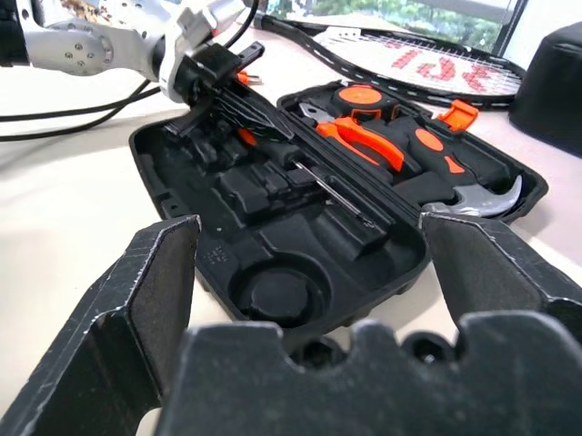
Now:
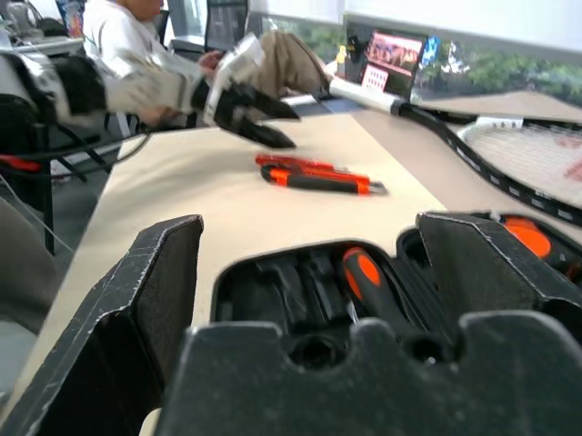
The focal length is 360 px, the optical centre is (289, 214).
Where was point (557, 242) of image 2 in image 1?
[387, 95]
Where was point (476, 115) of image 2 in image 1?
[325, 26]
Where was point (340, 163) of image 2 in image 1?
hidden
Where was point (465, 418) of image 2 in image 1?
on the gripper
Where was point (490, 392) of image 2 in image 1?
on the gripper
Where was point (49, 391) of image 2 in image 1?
on the gripper
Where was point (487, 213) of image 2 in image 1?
[342, 82]
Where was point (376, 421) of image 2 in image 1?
on the gripper
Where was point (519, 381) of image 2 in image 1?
on the gripper
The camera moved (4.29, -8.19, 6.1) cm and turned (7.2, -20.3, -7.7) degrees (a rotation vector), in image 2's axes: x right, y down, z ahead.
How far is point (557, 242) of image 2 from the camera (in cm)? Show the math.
Same point in image 1: (387, 95)
Lens distortion: small
Without the rotation = (387, 95) rotated by (-7.2, 20.3, 7.7) degrees = (555, 152)
Parallax in y = 152 - 242 = -90 px
Pixels from centre = 152 - 214 = -62 px
Depth = (focal length × move down - pixels from centre × move ahead) / parallax = (360 × (-8.19) - (-62) × 6.1) / (-90) = (-2948.4 - (-378.2)) / (-90) = -2570.2 / (-90) = 28.6 cm
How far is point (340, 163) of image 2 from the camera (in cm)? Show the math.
Same point in image 1: hidden, so can't triangulate
Depth by eye ≈ 47.8 cm
